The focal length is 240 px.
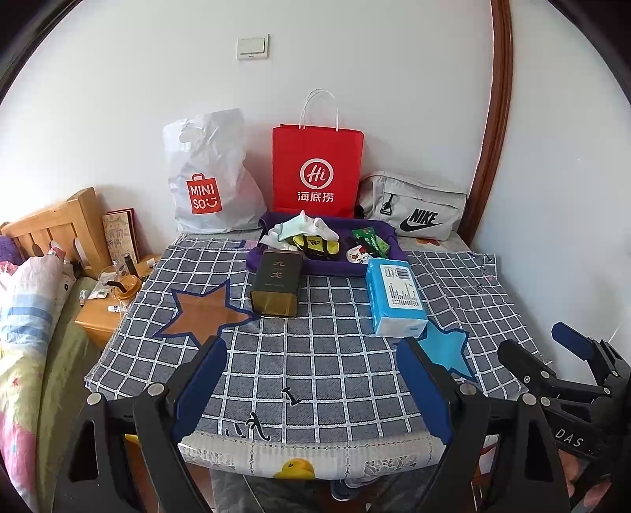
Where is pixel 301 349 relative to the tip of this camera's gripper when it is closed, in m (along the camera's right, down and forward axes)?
(-0.016, 0.086, 0.246)

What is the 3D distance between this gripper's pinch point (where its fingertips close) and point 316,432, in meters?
0.22

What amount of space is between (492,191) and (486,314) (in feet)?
1.70

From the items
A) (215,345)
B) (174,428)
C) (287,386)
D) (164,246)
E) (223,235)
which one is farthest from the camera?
(164,246)

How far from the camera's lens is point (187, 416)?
0.220 feet

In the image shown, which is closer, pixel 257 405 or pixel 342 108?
pixel 257 405

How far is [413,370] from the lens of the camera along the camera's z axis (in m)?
0.09

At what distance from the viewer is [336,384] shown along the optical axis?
1.094 ft

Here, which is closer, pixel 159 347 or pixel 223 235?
pixel 159 347

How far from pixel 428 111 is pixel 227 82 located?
2.015 ft

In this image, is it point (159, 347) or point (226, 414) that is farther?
point (159, 347)

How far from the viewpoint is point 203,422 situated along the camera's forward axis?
0.854 ft

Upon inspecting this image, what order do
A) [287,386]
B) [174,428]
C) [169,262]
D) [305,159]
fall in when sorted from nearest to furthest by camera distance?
1. [174,428]
2. [287,386]
3. [169,262]
4. [305,159]

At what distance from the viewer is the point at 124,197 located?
67.6 centimetres

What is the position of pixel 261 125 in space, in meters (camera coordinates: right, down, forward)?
(-0.145, -0.431, 0.597)

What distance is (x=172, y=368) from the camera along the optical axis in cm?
31.7

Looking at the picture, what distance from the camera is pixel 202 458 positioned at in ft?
0.74

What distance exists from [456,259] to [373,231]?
0.28 m

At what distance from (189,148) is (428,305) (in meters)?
0.64

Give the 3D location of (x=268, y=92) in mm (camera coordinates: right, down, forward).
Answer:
(-121, -512, 534)

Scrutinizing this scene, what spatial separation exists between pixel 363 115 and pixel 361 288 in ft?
1.67

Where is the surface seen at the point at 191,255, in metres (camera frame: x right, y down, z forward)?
(-0.295, -0.047, 0.539)

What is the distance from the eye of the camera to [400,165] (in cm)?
69.3

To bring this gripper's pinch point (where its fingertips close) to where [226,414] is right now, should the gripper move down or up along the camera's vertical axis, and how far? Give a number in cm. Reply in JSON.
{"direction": "down", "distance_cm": 15.7}

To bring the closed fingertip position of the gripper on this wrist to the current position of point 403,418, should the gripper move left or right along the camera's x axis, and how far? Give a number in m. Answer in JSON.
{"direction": "right", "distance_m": 0.132}

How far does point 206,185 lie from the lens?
50.3cm

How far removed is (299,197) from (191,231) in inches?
12.50
